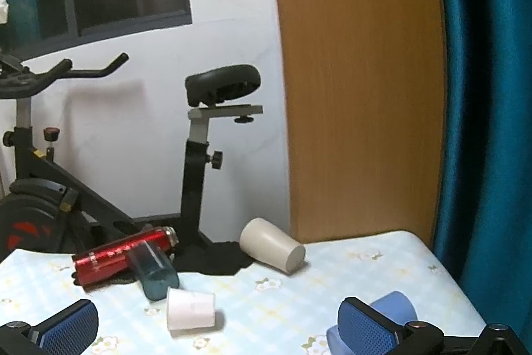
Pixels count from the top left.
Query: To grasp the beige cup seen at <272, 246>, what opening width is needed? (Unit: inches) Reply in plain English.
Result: roughly 2.6in
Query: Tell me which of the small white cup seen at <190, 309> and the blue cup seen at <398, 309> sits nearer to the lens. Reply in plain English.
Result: Closer: the blue cup
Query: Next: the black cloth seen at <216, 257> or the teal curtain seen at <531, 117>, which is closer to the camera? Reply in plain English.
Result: Looks like the teal curtain.
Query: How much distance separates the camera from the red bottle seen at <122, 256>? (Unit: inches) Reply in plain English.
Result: It's 25.8in away.
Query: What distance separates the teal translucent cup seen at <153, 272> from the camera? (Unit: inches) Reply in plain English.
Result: About 23.0in from the camera.
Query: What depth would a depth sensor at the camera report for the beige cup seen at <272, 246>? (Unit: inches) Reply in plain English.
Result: The camera is 24.8in from the beige cup seen at <272, 246>.
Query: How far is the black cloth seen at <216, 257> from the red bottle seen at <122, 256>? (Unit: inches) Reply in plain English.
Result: 6.9in or so.
